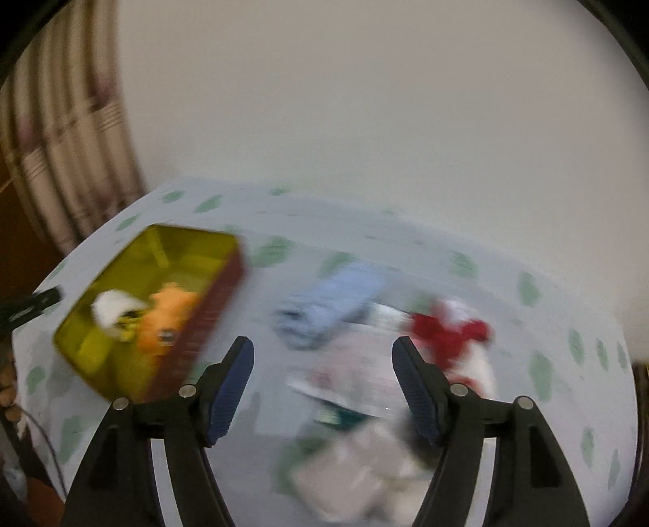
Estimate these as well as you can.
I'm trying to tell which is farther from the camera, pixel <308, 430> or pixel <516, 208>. Pixel <516, 208>.
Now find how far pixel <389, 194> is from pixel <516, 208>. About 21.8 centimetres.
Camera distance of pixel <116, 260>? About 25.7 centimetres.
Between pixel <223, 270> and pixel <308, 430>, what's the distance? About 17.9 centimetres.
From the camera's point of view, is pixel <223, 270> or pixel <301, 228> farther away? Pixel <301, 228>.
